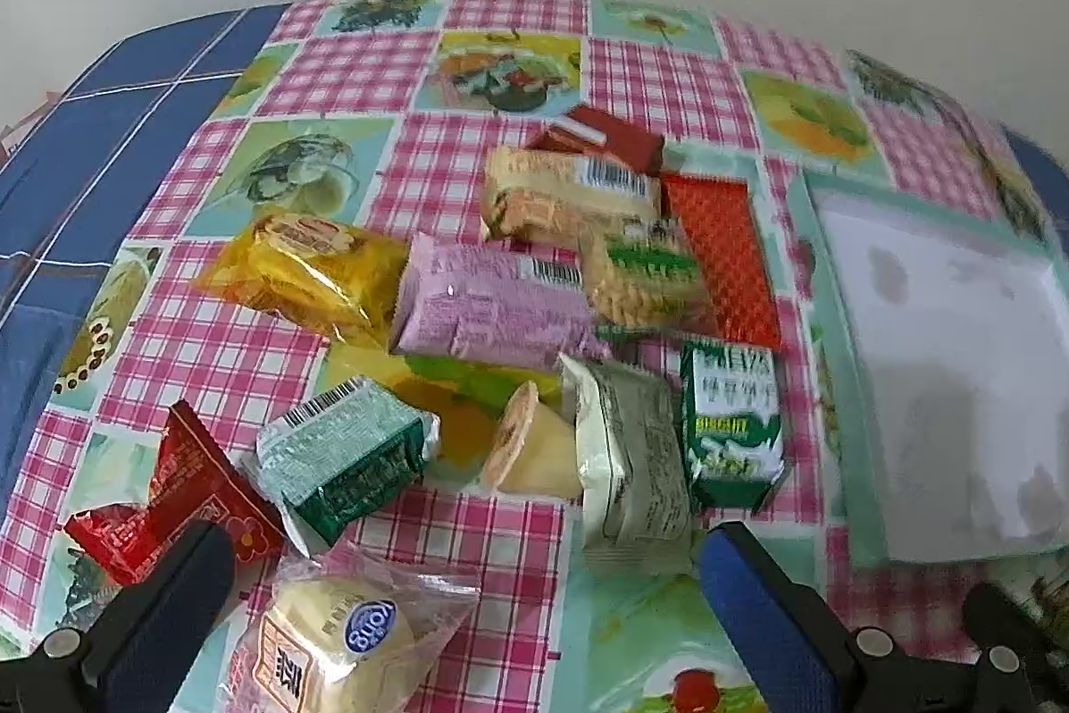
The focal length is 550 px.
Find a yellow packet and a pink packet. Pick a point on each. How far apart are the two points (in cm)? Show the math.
Yellow packet: pixel (326, 276), depth ≈ 23.2 cm
Pink packet: pixel (485, 305), depth ≈ 21.8 cm
Offset in the image plane ≈ 7.0 cm
Depth offset = 23.2 − 21.8 = 1.4 cm
Total distance = √(offset in the image plane² + depth offset²) = √(7.0² + 1.4²) = 7.1 cm
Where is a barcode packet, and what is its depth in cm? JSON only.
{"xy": [539, 196], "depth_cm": 25.3}
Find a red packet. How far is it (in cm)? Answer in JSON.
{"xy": [197, 482], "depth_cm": 18.9}
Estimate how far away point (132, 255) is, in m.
0.304
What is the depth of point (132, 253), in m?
0.305
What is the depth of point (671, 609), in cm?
19.1
